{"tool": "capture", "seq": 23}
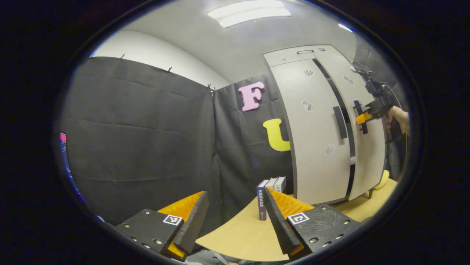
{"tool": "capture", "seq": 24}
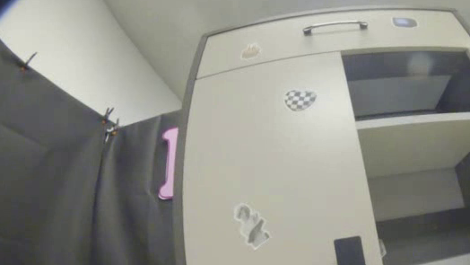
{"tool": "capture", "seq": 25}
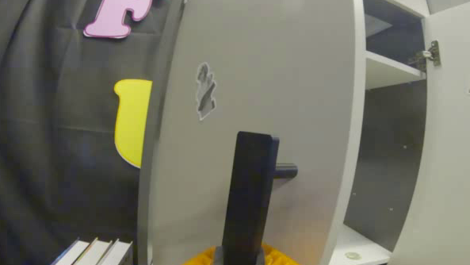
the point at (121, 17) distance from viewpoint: 18.7 inches
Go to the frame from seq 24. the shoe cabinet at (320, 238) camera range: 13.0 inches
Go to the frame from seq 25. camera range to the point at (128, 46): 19.5 inches
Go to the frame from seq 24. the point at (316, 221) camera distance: 13.5 inches
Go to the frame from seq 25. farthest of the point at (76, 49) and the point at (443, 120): the point at (76, 49)
